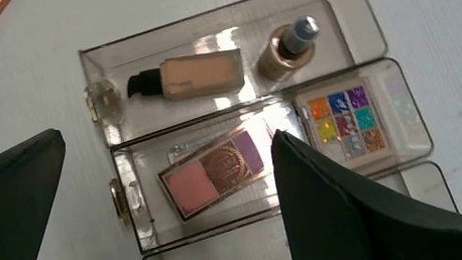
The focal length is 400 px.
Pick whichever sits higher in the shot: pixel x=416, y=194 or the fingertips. The fingertips are higher in the shot.
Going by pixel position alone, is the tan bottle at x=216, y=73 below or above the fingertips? In the picture, the tan bottle at x=216, y=73 is above the fingertips.
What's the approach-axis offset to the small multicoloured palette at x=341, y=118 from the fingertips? The small multicoloured palette at x=341, y=118: 11.6 cm.
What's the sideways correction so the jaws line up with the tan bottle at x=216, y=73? Roughly 3.2 cm to the right.
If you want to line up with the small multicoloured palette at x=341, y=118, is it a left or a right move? Right.
